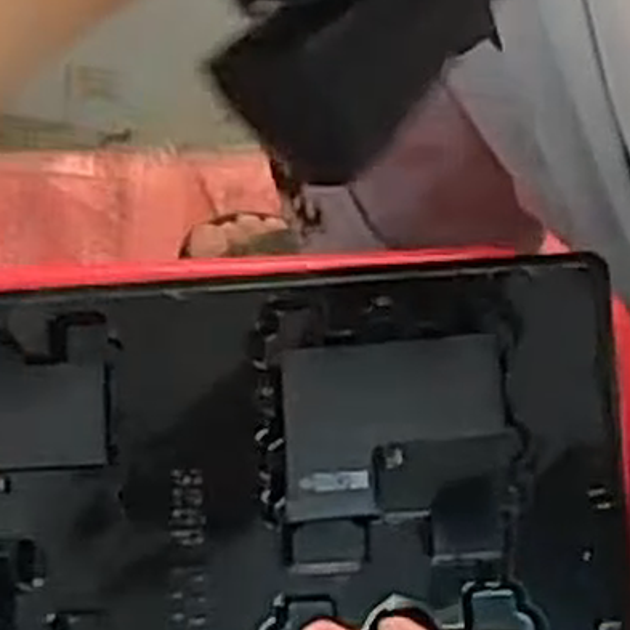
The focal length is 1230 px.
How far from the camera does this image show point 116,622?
422mm

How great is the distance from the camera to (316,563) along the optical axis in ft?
1.367

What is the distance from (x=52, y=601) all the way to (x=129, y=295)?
110 millimetres

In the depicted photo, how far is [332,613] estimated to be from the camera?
0.412 m

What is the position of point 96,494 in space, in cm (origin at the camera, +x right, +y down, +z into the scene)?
(-7.5, 6.2, 43.1)

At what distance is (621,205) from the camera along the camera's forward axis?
1.558ft

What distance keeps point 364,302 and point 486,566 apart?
102 mm

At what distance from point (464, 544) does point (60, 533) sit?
0.139 meters

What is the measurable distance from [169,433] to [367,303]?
0.083m

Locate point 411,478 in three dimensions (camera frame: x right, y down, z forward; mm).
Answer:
(33, 57, 422)

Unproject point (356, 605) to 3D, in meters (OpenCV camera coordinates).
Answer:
(0.014, 0.099, 0.413)

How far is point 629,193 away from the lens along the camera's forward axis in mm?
474

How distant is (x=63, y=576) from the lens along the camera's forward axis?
42.7 centimetres

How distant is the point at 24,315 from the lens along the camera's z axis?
0.445 m

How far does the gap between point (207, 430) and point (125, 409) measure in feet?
0.104

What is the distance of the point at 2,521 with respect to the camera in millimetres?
435

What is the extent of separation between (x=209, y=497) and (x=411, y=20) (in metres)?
0.233

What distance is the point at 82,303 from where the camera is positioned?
447 millimetres
